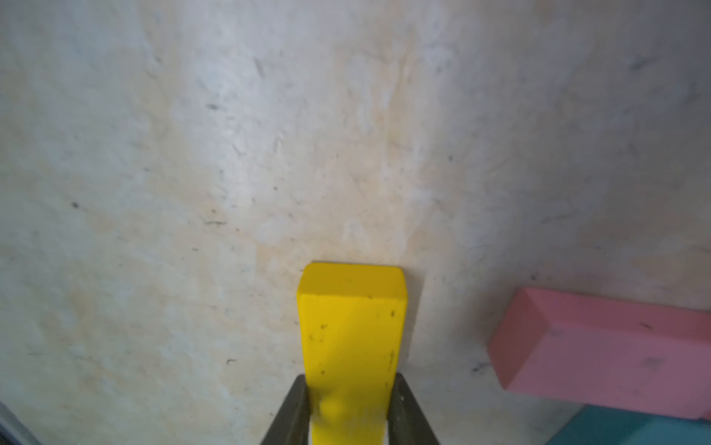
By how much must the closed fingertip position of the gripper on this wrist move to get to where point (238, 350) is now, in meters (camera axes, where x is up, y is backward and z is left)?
(0.007, -0.004, 0.046)

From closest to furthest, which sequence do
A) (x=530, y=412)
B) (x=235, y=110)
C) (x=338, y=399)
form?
(x=235, y=110) < (x=338, y=399) < (x=530, y=412)

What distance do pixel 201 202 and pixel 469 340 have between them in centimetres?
9.5

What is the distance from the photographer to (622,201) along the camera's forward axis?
6.0 centimetres

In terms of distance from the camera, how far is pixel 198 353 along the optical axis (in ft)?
0.334

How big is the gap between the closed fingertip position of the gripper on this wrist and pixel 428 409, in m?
0.041

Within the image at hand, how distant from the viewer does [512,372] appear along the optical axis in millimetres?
73

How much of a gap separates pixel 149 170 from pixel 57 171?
27mm

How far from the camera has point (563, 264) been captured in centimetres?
7.0

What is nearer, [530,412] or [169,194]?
[169,194]

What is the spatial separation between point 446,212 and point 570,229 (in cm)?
3.2

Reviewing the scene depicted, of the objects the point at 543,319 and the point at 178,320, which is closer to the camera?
the point at 543,319

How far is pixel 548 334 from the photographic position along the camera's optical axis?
0.209 ft

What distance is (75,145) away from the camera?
65mm

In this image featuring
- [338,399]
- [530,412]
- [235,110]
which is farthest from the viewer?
[530,412]

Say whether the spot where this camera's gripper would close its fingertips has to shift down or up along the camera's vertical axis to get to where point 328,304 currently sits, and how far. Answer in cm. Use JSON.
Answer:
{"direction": "up", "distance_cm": 3.3}

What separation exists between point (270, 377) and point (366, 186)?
88 mm

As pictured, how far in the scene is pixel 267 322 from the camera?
9.0 centimetres

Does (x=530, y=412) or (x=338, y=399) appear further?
(x=530, y=412)

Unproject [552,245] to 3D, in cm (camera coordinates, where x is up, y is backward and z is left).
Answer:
(-0.3, -6.7, -5.4)

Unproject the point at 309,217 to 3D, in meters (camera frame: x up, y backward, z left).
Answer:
(0.004, -0.069, 0.012)

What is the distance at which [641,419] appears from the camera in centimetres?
8.2

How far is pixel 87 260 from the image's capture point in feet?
0.271

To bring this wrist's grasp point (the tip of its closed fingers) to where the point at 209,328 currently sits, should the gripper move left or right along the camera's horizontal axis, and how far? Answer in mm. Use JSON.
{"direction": "left", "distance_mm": 54}

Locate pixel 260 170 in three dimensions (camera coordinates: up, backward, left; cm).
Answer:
(1.5, -6.4, 2.3)

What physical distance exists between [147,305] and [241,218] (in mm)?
56
